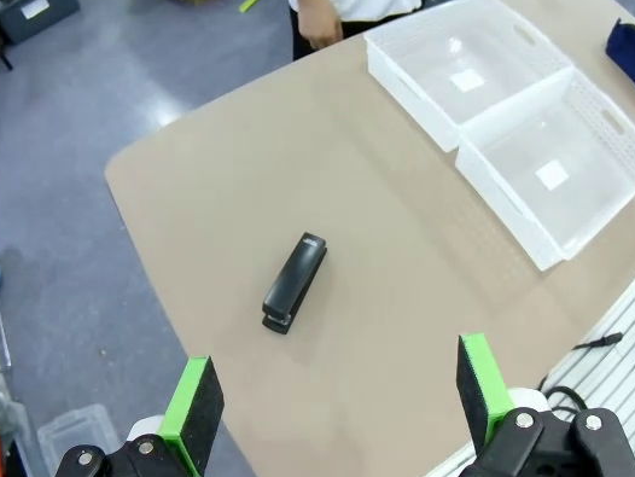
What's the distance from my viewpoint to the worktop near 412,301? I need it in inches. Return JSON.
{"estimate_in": 20.6}
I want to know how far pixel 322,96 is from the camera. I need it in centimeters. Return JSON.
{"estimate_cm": 65.3}
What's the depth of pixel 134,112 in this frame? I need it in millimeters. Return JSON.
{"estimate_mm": 1834}
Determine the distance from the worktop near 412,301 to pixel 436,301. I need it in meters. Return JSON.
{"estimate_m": 0.031}
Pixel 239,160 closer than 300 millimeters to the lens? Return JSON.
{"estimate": false}
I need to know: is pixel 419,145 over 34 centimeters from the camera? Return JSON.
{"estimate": true}
